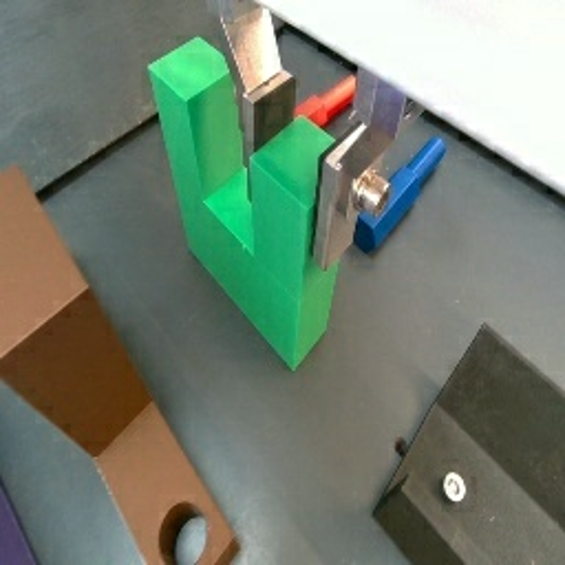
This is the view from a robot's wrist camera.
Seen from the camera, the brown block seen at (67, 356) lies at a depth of 4.4 inches.
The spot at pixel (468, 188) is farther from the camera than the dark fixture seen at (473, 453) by 3.7 inches.
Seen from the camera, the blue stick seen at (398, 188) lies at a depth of 9.4 inches.
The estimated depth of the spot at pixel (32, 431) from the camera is 7.3 inches.
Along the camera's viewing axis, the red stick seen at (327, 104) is 11.4 inches out.
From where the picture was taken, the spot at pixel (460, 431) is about 7.1 inches away.
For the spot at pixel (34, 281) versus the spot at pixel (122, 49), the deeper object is the spot at pixel (122, 49).
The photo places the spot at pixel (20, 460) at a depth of 7.0 inches.
